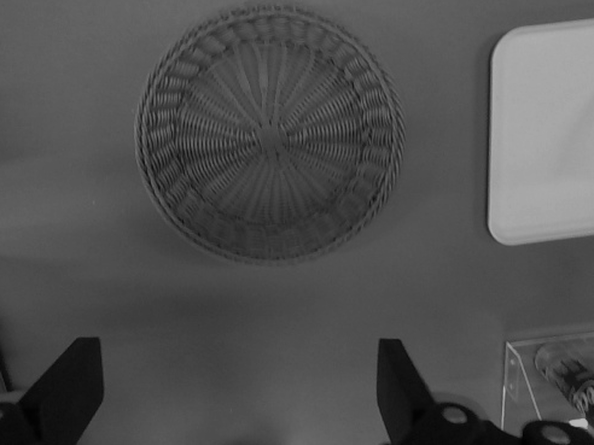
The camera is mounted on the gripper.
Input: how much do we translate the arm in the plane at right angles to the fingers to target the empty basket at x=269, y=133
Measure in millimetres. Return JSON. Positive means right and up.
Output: {"right_mm": 4, "up_mm": 60}
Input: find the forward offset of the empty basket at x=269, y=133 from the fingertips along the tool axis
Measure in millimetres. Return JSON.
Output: {"estimate_mm": 398}
